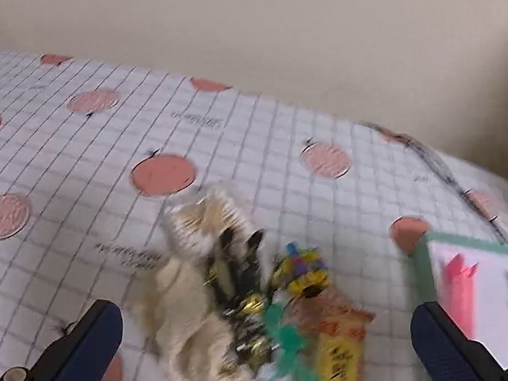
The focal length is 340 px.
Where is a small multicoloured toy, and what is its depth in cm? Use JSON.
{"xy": [301, 271], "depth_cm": 27.0}
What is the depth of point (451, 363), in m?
0.078
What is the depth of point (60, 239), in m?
0.275
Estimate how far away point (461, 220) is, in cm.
41.1
